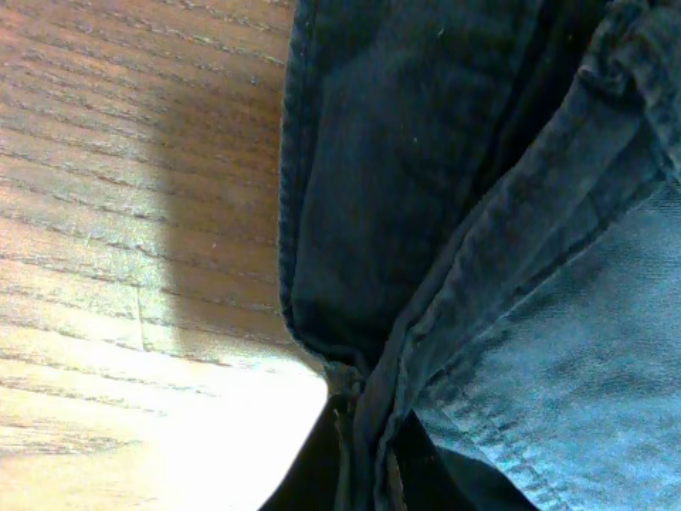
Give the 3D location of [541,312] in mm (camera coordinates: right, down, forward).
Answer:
(43, 12, 96)

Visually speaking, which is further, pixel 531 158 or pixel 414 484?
pixel 531 158

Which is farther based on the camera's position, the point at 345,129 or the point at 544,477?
the point at 544,477

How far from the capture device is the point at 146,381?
0.10 metres

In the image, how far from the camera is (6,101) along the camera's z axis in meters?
0.08

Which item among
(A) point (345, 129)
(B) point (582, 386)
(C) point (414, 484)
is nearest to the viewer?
(C) point (414, 484)

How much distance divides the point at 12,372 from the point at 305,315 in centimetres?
6.3

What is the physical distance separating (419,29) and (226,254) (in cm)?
5.5

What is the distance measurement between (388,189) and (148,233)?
0.05 meters

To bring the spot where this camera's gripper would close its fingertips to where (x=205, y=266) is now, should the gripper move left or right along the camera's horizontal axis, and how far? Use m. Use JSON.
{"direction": "left", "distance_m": 0.032}

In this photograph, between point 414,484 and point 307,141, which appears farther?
point 307,141

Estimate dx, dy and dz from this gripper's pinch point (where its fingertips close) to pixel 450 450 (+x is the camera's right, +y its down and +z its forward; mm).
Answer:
(21, 12, 12)

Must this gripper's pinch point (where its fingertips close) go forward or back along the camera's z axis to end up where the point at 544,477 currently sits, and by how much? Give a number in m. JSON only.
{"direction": "forward", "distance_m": 0.020}

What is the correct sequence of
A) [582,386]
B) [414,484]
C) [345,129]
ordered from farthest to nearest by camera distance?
[582,386], [345,129], [414,484]

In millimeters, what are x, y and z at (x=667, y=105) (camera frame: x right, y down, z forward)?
(61, -28, 82)

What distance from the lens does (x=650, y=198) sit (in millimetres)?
90

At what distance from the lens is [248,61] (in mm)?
82

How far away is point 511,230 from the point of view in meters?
0.09

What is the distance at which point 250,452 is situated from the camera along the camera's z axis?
0.11 metres

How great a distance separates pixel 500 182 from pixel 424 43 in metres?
0.03

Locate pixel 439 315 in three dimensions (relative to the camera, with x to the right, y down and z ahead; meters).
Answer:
(0.019, 0.012, 0.090)

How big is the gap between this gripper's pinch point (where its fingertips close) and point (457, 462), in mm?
30

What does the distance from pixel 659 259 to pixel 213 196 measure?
0.09m

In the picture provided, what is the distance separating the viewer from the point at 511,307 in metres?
0.10

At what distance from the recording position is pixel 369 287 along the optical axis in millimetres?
89

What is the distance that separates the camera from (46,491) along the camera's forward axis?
110mm

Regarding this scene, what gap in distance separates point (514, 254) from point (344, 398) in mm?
44
